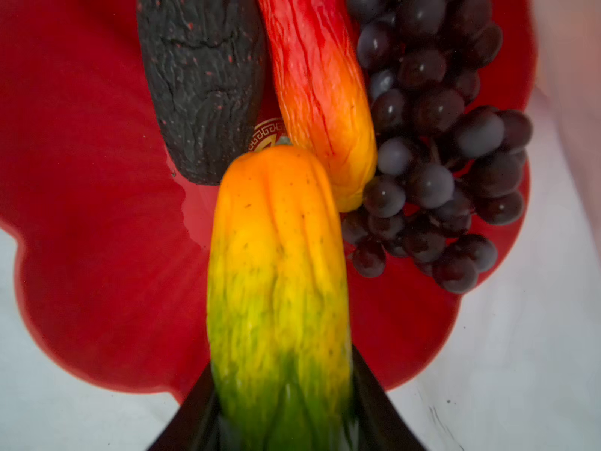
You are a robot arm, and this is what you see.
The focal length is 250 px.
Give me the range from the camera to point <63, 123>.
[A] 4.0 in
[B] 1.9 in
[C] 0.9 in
[A] 4.0 in
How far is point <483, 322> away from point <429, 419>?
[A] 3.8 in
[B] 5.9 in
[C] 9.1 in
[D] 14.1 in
[A] 3.8 in
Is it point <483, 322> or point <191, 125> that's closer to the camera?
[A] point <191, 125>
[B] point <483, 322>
[A] point <191, 125>
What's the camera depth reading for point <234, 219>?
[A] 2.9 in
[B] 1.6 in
[A] 2.9 in
